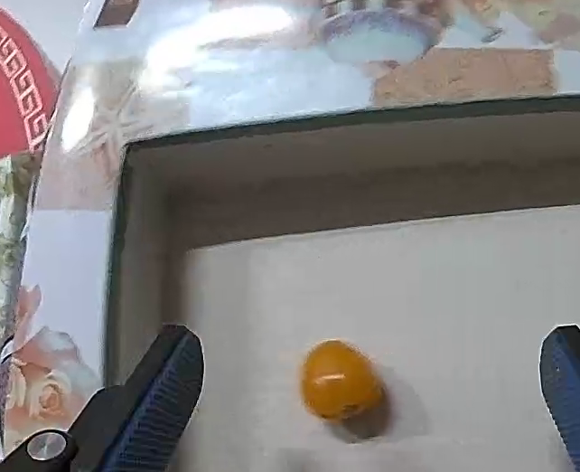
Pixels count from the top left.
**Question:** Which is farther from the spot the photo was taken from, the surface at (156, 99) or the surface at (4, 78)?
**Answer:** the surface at (4, 78)

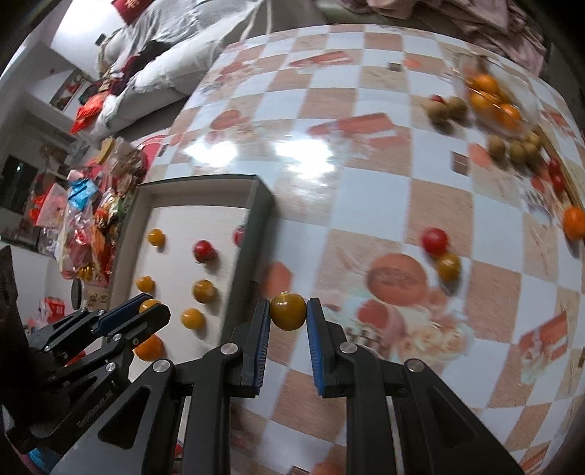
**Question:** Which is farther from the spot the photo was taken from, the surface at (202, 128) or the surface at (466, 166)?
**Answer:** the surface at (202, 128)

